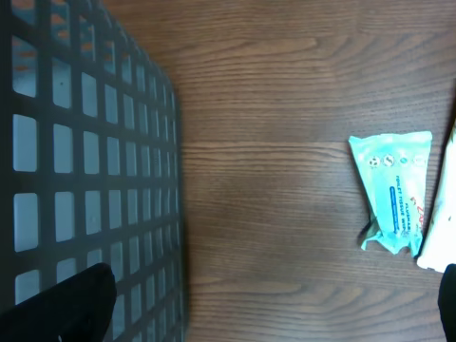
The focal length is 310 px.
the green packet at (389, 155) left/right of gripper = right
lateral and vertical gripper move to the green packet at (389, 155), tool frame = right by 12.4 cm; down by 5.4 cm
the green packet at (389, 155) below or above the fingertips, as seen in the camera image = above
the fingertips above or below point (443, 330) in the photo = above
